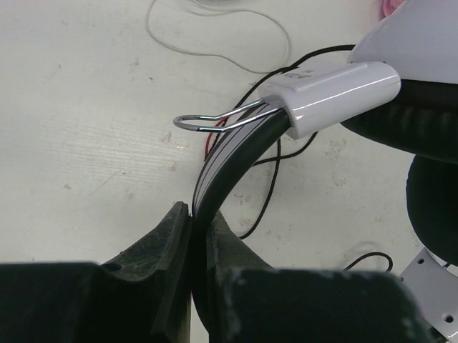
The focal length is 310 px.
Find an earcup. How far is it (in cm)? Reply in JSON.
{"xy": [446, 121], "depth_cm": 9.1}
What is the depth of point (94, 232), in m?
0.394
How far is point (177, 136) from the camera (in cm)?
41.4
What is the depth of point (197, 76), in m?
0.420
